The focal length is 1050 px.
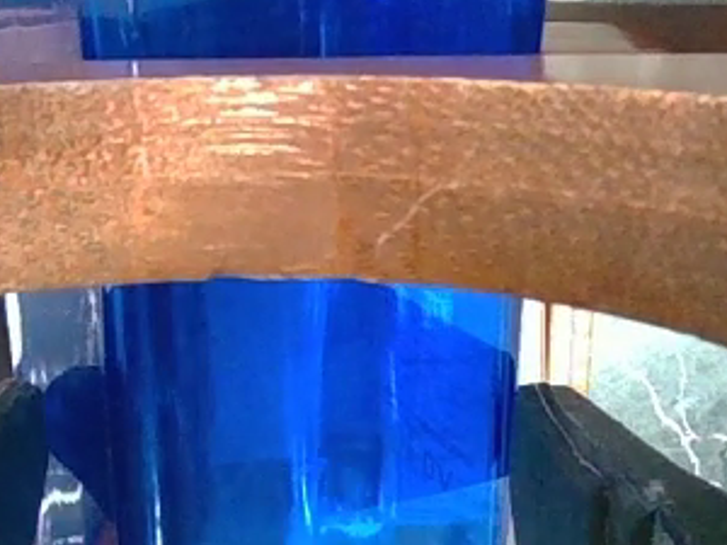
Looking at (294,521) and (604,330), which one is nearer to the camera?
(294,521)

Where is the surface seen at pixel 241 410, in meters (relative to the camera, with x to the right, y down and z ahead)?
(-0.013, 0.015, 0.114)

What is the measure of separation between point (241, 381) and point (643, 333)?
0.790ft

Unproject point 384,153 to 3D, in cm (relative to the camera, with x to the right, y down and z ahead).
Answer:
(0.1, -0.8, 7.3)

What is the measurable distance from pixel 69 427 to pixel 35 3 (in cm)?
4.8

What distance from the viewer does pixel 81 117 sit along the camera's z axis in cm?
7.2

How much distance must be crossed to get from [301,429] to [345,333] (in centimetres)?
1.2

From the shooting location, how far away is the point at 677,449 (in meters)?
0.341

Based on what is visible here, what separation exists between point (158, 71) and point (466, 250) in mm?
26

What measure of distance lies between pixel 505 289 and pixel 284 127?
0.019 metres

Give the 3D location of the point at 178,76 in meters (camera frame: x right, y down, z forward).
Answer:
(-0.013, -0.014, 0.075)

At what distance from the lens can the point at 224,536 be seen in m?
0.117

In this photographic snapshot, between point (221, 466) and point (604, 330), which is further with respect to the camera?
point (604, 330)

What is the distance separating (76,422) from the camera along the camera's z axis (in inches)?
4.72

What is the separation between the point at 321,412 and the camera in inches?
4.63

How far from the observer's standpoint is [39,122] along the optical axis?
0.234ft

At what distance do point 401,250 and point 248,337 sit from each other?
0.041 metres

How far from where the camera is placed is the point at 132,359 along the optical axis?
110mm

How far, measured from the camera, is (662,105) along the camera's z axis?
6.4 centimetres

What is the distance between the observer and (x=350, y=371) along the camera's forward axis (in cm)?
11.8
